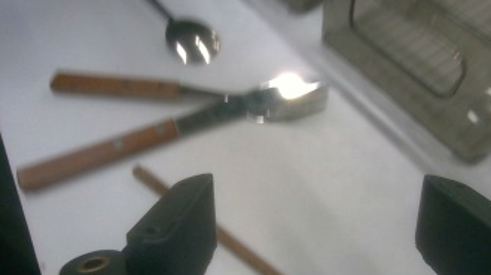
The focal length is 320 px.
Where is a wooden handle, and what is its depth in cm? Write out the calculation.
Location: (46, 173)
Endpoints: (18, 182), (176, 130)
Span in pixels = sqrt((176 - 18)^2 + (182 - 130)^2) = 166 px
Real span: about 9.7 cm
Distance from the camera = focal length * real span / span in pixels = 320 * 9.7 / 166 = 18.7 cm
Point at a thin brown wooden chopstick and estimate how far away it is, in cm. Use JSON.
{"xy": [143, 174], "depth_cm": 20.2}
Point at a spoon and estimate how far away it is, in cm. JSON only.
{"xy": [191, 37], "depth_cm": 26.0}
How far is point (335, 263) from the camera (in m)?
0.173
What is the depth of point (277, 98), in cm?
22.6
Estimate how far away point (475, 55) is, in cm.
15.2
